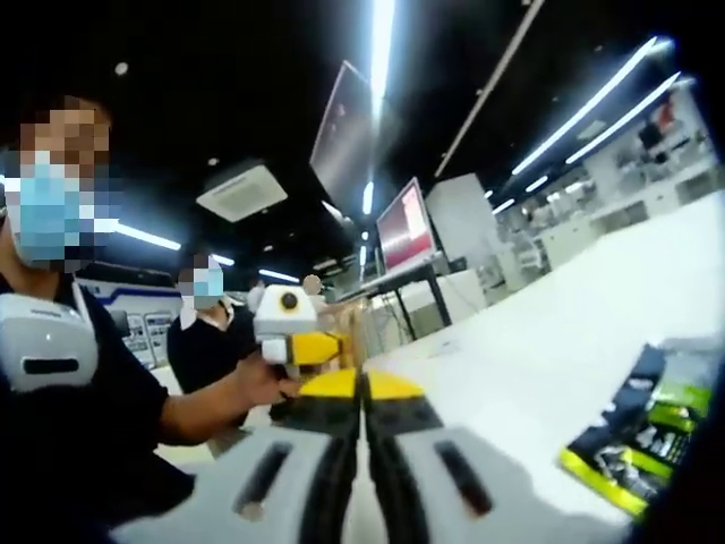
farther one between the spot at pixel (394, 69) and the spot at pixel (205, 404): the spot at pixel (394, 69)
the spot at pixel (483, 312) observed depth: 21.3 in
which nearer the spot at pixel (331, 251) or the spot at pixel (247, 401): the spot at pixel (247, 401)
